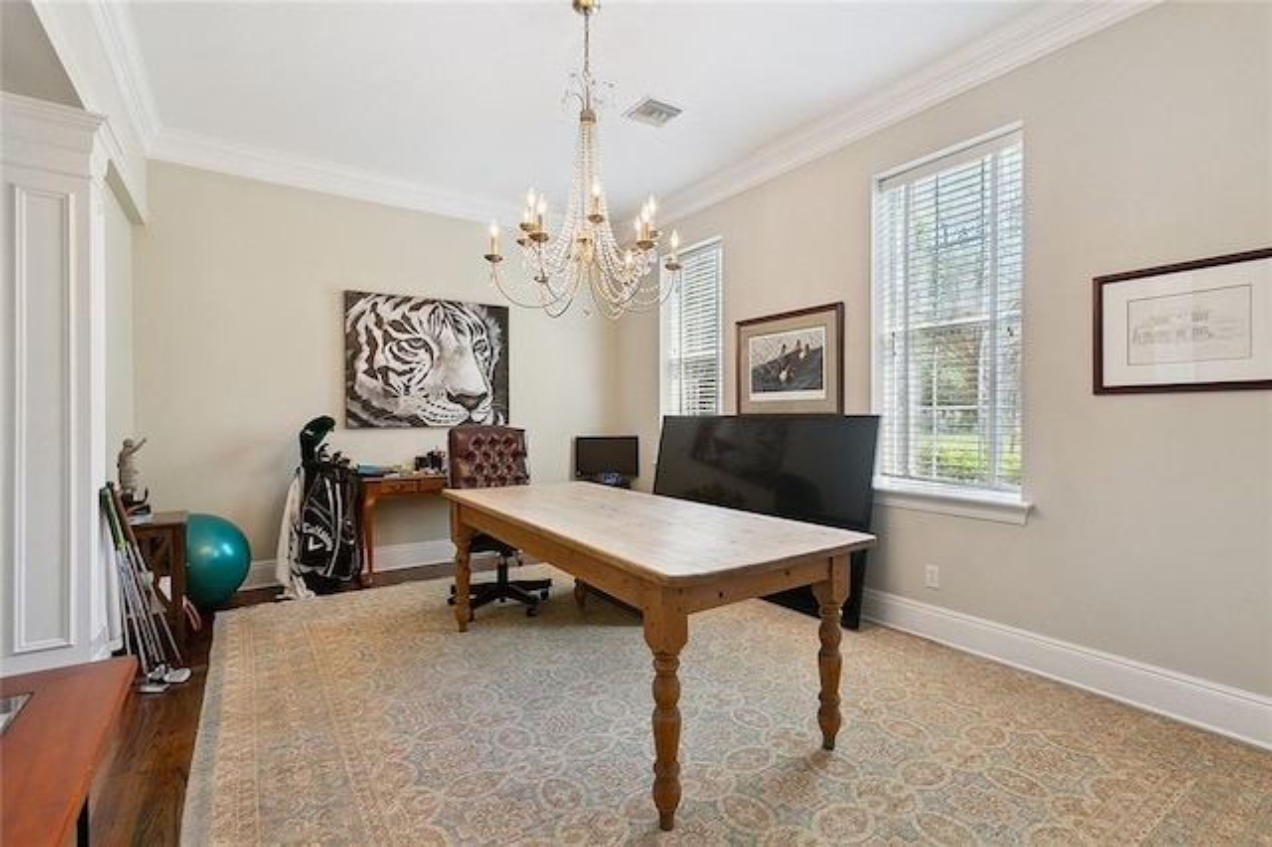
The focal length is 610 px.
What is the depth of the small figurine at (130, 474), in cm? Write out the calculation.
Edge pixels: (133, 438), (126, 500)
Actual size: about 33.0 cm
Size in pixels = sqrt((133 - 126)^2 + (500 - 438)^2) = 62 px
Depth = focal length * actual size / size in pixels = 610 * 33.0 / 62 = 324.7 cm
